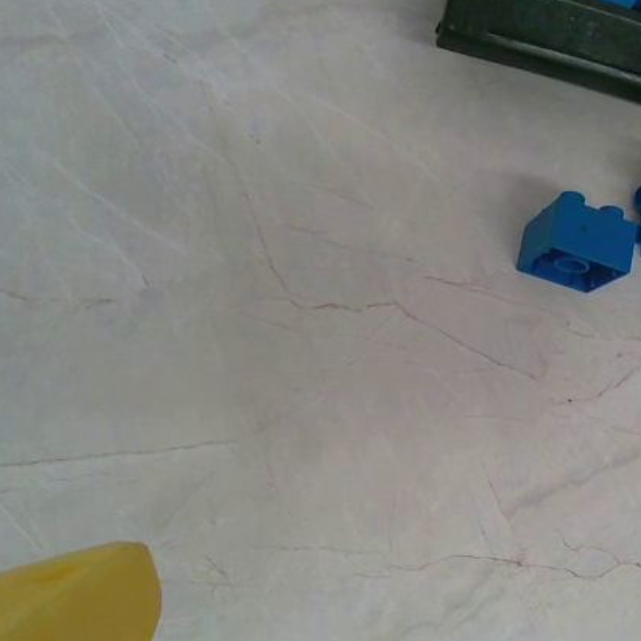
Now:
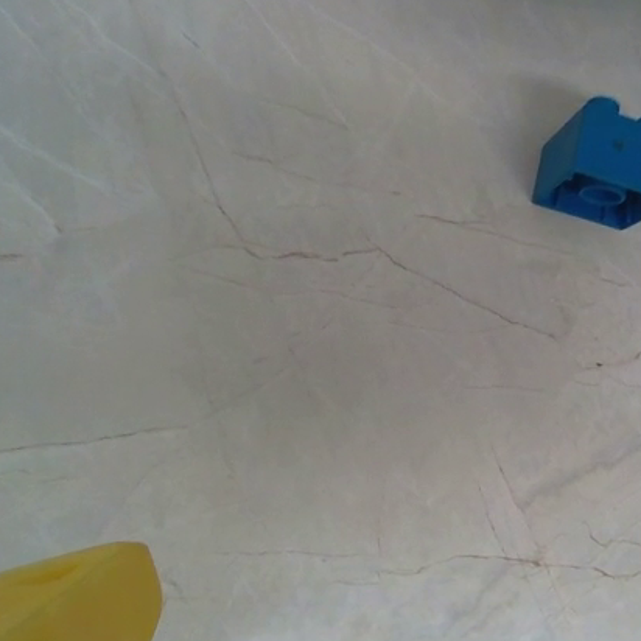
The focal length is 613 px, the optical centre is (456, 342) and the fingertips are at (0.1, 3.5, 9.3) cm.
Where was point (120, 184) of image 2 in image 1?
[195, 247]
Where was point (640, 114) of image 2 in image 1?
[600, 204]
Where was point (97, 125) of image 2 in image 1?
[179, 201]
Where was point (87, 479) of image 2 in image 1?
[157, 482]
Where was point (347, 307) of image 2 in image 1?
[369, 348]
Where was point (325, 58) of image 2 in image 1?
[357, 154]
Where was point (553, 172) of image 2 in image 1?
[534, 246]
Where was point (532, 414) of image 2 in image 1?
[516, 439]
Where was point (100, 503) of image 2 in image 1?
[166, 502]
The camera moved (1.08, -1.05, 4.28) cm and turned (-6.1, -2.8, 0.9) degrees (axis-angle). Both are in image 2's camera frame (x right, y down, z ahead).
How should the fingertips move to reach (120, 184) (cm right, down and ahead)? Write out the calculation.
Same point in image 1: (195, 247)
Lens distortion: small
Without the rotation = (195, 247) rotated by (6.1, 2.8, -0.9) degrees = (222, 185)
Disparity in x = 222 - 120 = 102 px
Pixels from centre = 222 - 456 = -234 px
Depth = (focal length · move right - pixels from centre · move ahead) / disparity = (613 · 1.08 - (-234) · 4.28) / 102 = (662.04 - (-1001.52)) / 102 = 1663.56 / 102 = 16.3 cm
Right of the camera = (x - centre x) · depth / focal length = (120 - 456) · 16.3 / 613 = -8.9 cm
Down from the camera = (y - centre y) · depth / focal length = (184 - 342) · 16.3 / 613 = -4.2 cm
From the fingertips = (right, down, depth) - fingertips = (-8.9, -4.2, 16.3) - (0.1, 3.5, 9.3) = (-9.0, -7.7, 7.0) cm
Between the fingers? no
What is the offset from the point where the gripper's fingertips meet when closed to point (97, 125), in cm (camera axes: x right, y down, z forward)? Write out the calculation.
Same point in image 1: (179, 201)
Lens distortion: small
Without the rotation = (179, 201) rotated by (6.1, 2.8, -0.9) degrees = (204, 138)
Disparity in x = 204 - 97 = 107 px
Pixels from centre = 204 - 456 = -252 px
Depth = (focal length · move right - pixels from centre · move ahead) / disparity = (613 · 1.08 - (-252) · 4.28) / 107 = (662.04 - (-1078.56)) / 107 = 1740.6 / 107 = 16.3 cm
Right of the camera ≈ -9.7 cm
Down from the camera ≈ -5.9 cm
From the fingertips = (right, down, depth) - fingertips = (-9.7, -5.9, 16.3) - (0.1, 3.5, 9.3) = (-9.8, -9.4, 7.0) cm
Between the fingers? no
